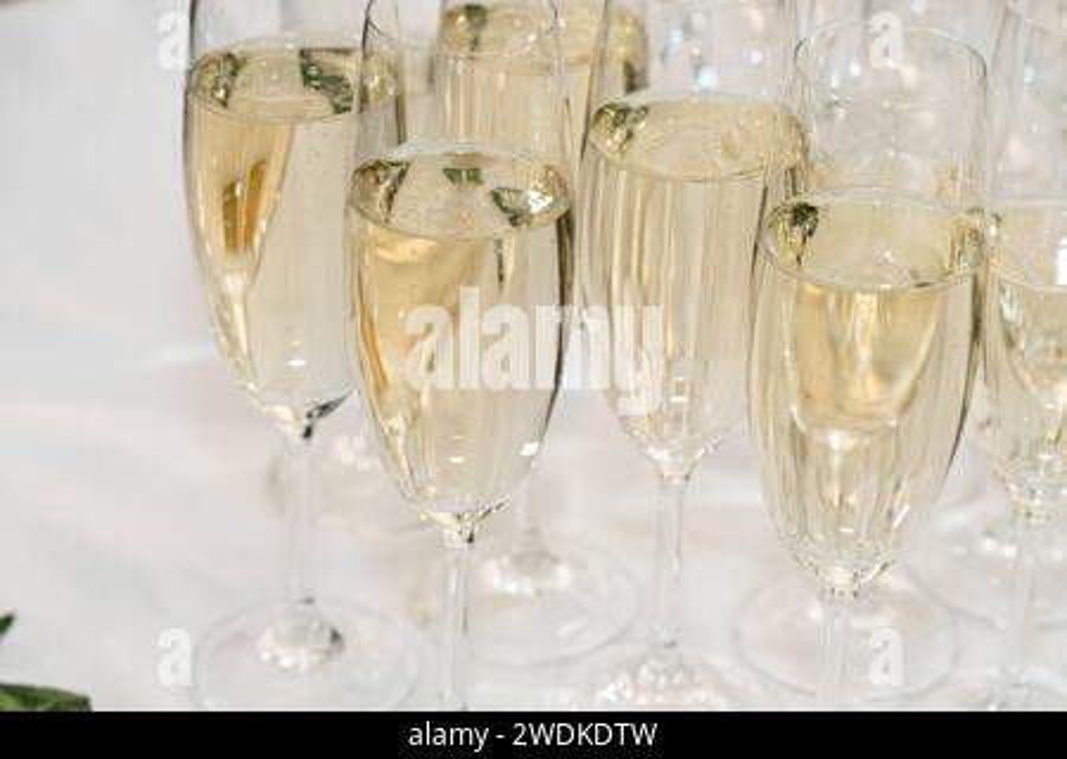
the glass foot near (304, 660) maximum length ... 68 mm
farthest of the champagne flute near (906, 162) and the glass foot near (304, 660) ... The glass foot
